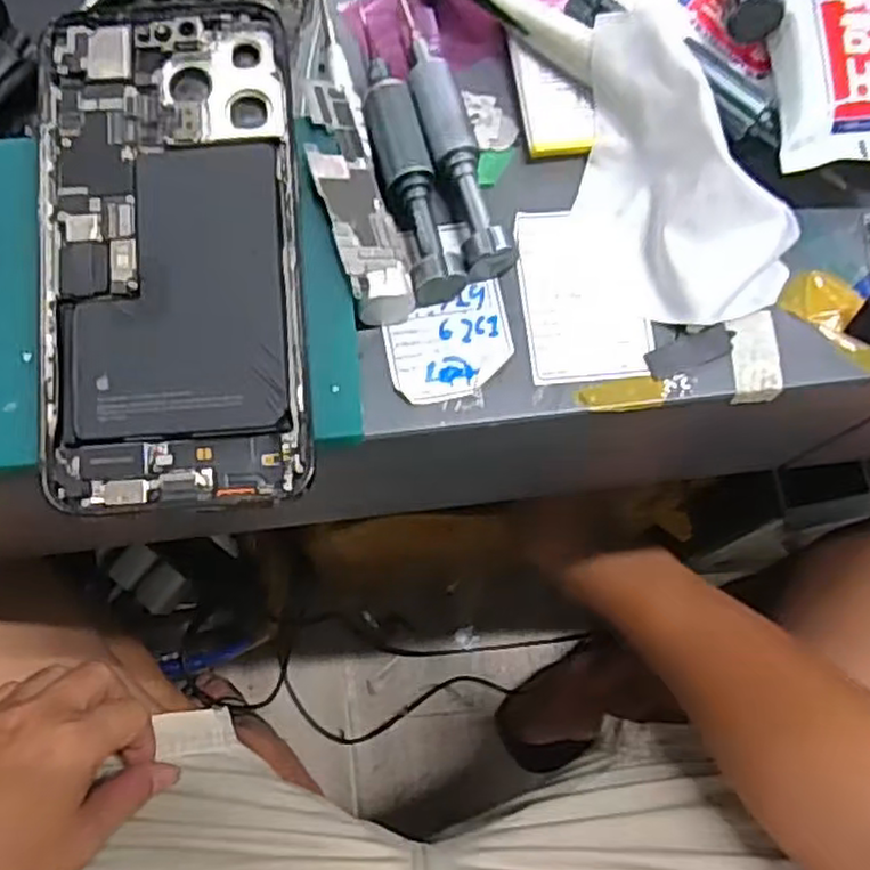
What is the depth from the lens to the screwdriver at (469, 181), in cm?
26.5
